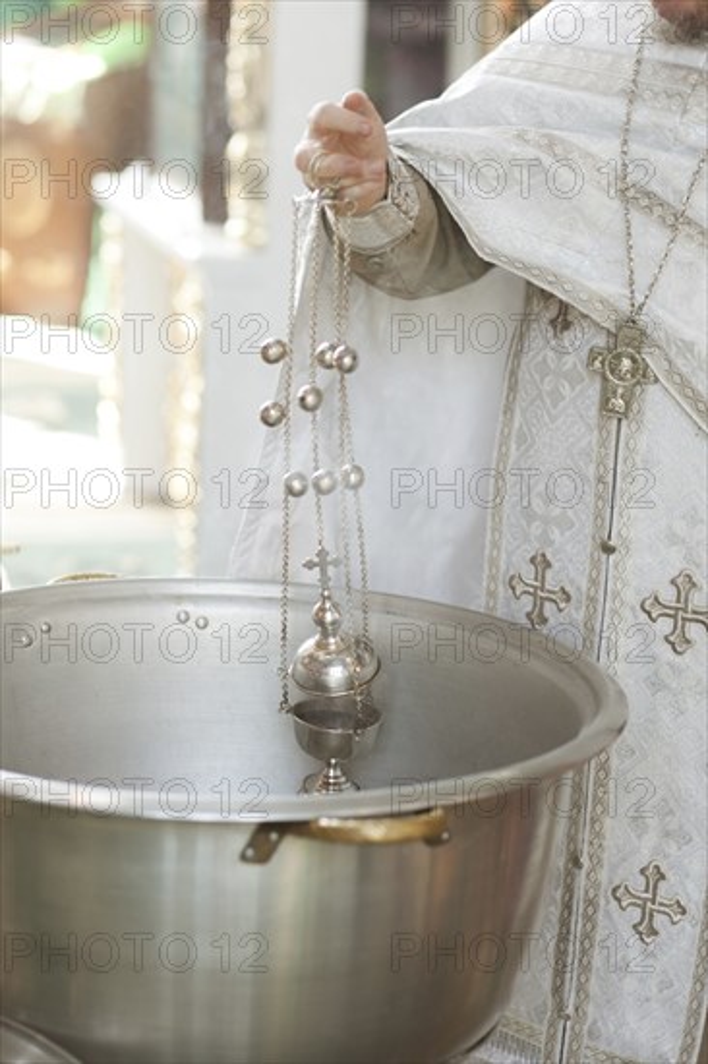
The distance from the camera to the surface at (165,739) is 262 centimetres.
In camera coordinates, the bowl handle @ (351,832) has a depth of 211 centimetres.
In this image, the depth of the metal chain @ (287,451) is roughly 268 centimetres.
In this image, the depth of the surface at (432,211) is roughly 267 centimetres.
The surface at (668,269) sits 263 centimetres from the camera.
